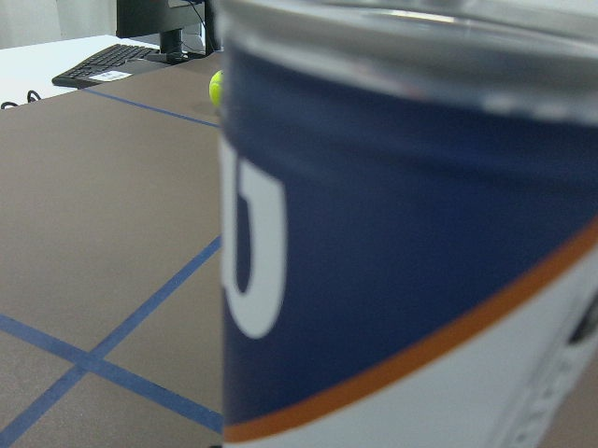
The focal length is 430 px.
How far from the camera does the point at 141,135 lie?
1.818 feet

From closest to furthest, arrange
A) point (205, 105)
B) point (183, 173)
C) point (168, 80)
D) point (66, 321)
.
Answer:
1. point (66, 321)
2. point (183, 173)
3. point (205, 105)
4. point (168, 80)

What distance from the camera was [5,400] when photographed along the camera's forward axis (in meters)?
0.229

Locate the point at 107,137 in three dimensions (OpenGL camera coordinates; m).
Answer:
(-0.236, 0.109, -0.536)

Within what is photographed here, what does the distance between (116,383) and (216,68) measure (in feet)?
2.522

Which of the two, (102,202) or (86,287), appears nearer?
(86,287)

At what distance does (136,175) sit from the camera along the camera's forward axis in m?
0.463

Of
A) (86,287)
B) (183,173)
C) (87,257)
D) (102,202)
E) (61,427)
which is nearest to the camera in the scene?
(61,427)

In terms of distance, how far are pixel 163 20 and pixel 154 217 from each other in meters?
0.801

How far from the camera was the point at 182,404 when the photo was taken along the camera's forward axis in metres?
0.240

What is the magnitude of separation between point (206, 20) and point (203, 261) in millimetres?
911

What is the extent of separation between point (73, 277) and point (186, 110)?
39.6 cm

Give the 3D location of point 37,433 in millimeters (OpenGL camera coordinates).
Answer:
(-132, -105, -217)

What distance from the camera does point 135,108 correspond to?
2.081ft

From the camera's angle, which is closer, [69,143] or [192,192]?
[192,192]

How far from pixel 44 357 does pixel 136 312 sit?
0.060 metres

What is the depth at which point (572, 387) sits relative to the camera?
0.845 ft

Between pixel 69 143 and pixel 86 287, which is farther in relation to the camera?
pixel 69 143

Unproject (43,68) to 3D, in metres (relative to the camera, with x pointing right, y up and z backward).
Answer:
(-0.654, 0.403, -1.106)

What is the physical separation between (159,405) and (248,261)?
0.412 ft

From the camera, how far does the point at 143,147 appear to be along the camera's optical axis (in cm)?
52.2

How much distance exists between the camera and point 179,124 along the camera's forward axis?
60.2 centimetres

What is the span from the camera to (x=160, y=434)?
0.737 ft
